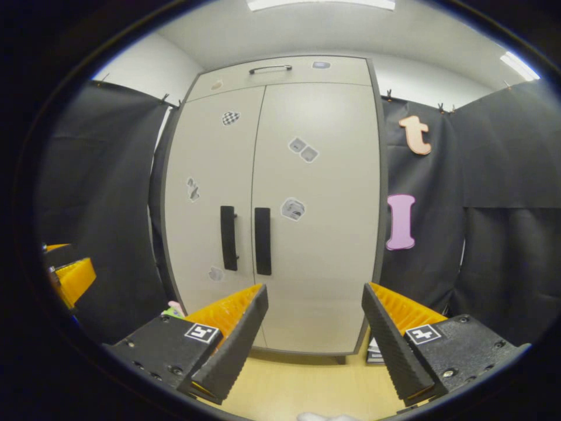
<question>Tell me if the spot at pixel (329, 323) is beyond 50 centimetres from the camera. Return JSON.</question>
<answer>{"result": false}</answer>
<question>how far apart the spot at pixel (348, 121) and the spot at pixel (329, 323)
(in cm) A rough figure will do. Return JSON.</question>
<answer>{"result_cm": 53}</answer>
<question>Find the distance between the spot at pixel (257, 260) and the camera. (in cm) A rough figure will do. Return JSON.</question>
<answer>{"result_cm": 37}</answer>
